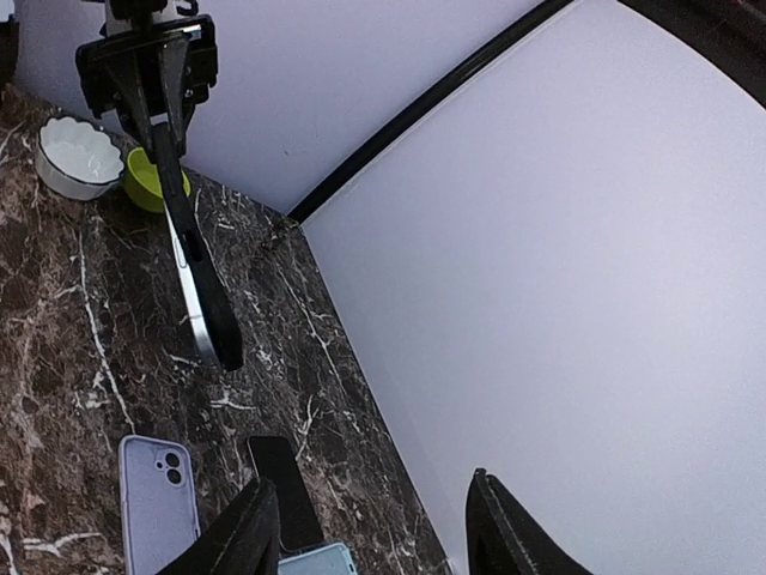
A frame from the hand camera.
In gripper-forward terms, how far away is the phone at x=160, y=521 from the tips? 114 mm
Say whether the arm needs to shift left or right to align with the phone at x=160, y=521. left
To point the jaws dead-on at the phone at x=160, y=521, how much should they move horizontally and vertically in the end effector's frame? left: 192 mm, down: 231 mm
